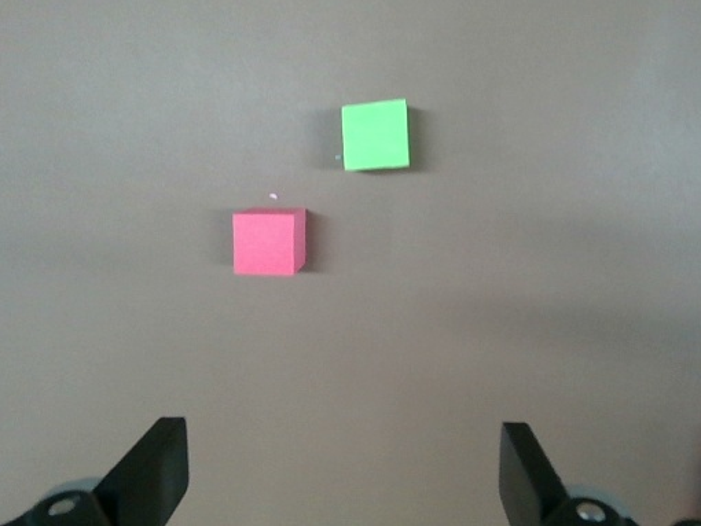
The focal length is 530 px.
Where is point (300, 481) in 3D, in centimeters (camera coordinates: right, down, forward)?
(-5.8, 25.5, 63.1)

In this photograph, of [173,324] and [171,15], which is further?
[173,324]

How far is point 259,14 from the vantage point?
0.538 m

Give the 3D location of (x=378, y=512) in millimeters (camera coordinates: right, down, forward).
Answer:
(33, 292, 627)

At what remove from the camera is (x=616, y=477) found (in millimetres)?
587

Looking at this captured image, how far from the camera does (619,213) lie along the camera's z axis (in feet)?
1.751

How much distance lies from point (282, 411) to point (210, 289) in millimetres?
161

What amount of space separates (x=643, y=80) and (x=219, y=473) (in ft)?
2.078

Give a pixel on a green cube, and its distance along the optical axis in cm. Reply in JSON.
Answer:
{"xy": [377, 135], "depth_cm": 49.8}

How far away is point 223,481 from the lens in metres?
0.642

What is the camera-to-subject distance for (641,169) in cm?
52.3

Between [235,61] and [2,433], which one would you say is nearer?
[235,61]

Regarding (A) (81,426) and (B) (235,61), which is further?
(A) (81,426)

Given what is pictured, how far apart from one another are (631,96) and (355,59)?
280 mm

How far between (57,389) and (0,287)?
5.25 inches

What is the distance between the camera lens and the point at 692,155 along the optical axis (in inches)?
20.29

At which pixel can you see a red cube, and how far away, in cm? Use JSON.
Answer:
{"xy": [268, 243], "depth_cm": 53.2}

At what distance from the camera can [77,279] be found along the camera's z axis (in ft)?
2.016

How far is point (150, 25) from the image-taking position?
0.553m
